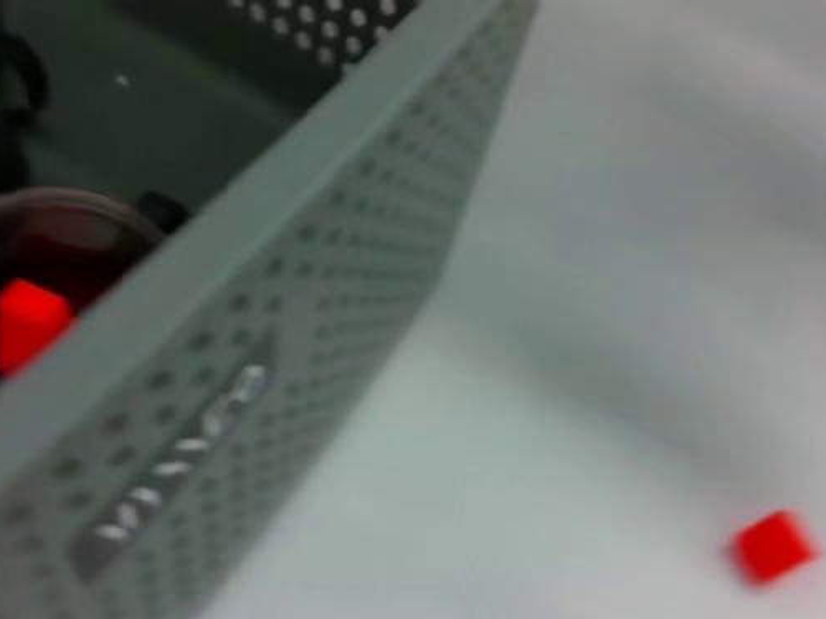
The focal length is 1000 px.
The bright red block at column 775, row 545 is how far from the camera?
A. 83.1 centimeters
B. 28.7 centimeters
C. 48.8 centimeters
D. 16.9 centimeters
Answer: B.
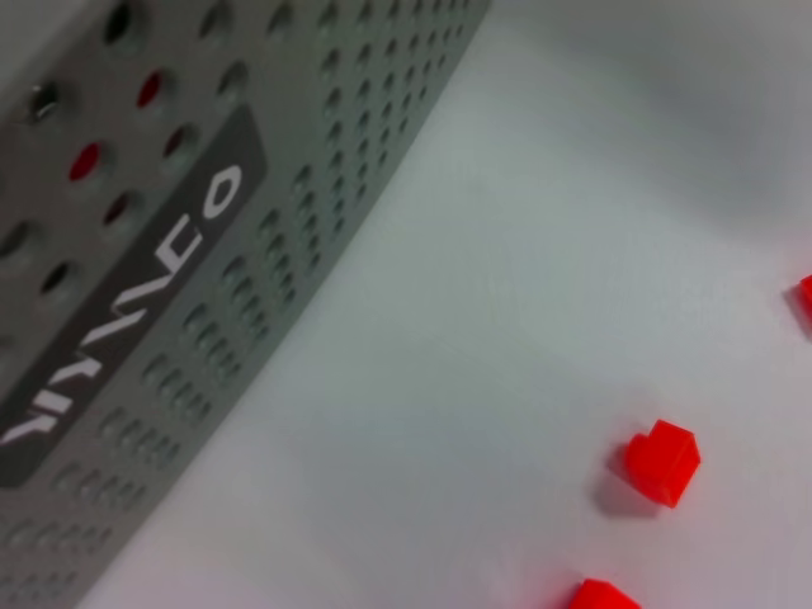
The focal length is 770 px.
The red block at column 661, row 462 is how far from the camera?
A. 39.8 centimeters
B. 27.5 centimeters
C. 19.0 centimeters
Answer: C.
